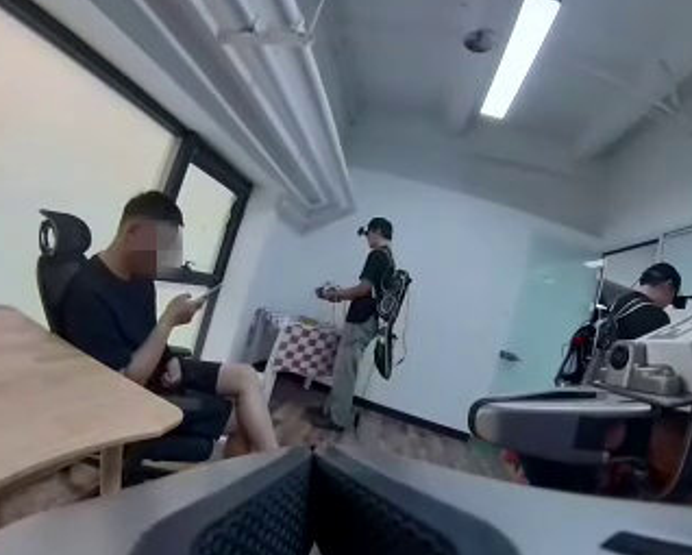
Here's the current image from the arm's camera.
<question>Camera distance of the point at (360,340)? (in feet) Roughly is fine. Answer in JSON.</question>
<answer>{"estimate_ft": 9}</answer>
<question>Camera distance of the point at (173,136)? (in feet) Roughly is fine. Answer in JSON.</question>
<answer>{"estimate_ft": 6}</answer>
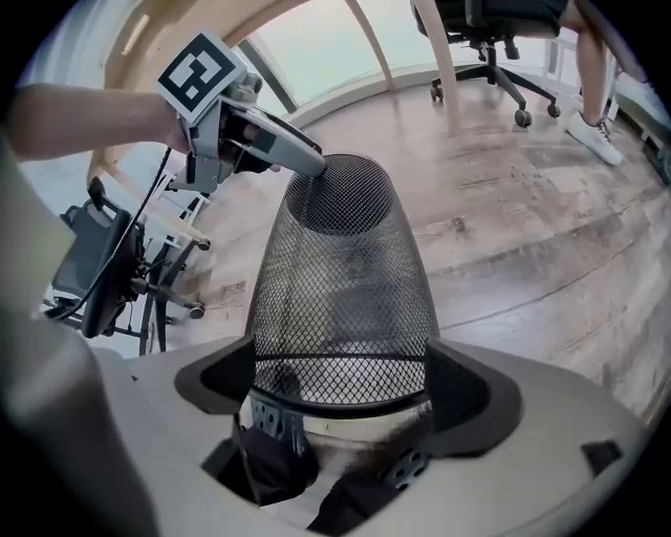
<question>Camera distance of the point at (409,209)? (in feet) Roughly is fine. Answer in JSON.</question>
<answer>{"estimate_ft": 1}</answer>
<question>Camera distance of the point at (435,251)? (in feet) Roughly is fine. Answer in JSON.</question>
<answer>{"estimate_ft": 1}</answer>
